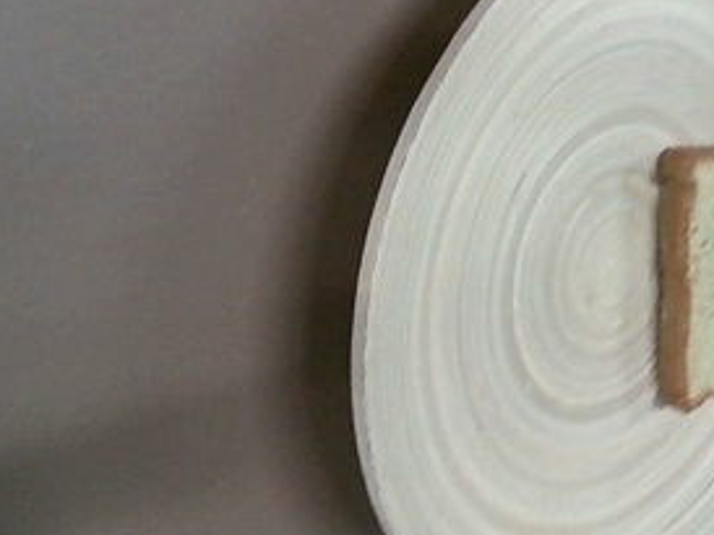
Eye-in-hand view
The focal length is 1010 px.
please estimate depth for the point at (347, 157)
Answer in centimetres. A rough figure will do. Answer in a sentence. The camera is separated from the point at (347, 157) by 34 centimetres.
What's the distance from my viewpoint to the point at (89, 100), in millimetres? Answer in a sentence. Relative to the camera, the point at (89, 100) sits at a depth of 284 millimetres.
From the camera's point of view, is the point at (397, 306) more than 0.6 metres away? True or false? False.
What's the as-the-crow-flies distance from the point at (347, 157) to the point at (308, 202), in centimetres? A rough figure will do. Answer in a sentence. The direct distance between the point at (347, 157) and the point at (308, 202) works out to 2 centimetres.
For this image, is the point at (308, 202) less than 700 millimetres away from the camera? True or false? True.
